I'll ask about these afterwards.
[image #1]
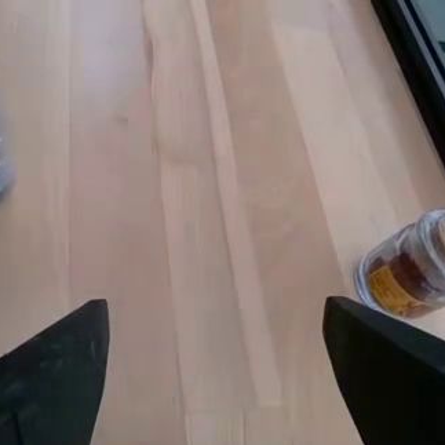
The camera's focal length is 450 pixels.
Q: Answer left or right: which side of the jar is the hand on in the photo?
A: left
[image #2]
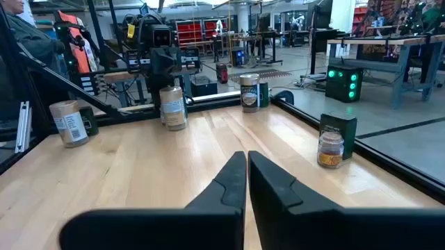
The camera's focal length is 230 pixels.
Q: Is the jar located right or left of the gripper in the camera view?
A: right
